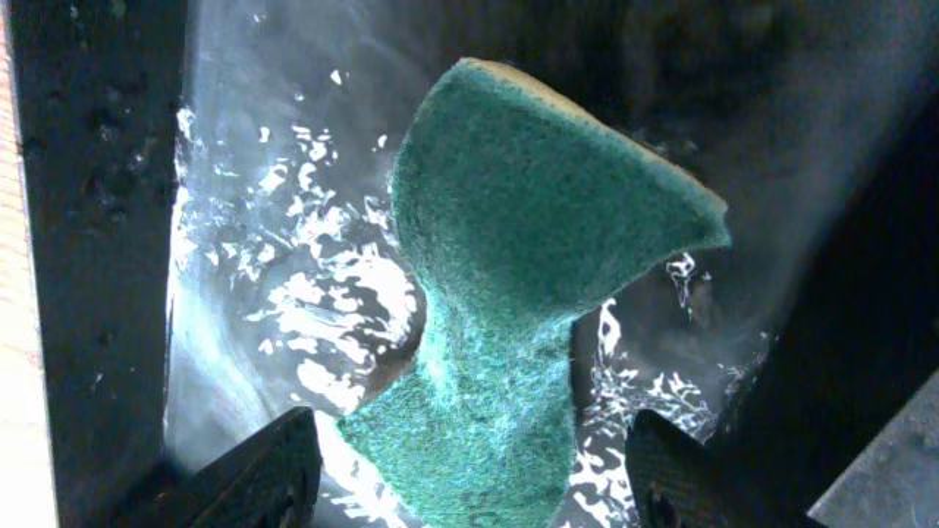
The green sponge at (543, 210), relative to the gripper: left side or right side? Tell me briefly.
Should be right.
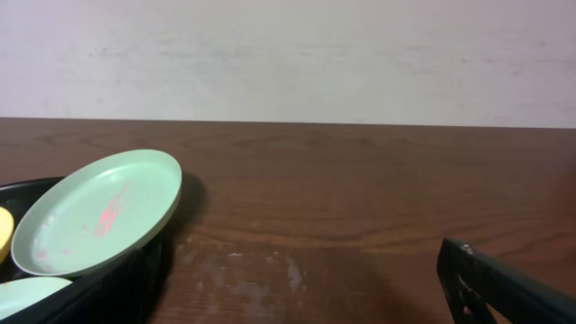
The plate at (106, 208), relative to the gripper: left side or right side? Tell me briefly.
Should be left.
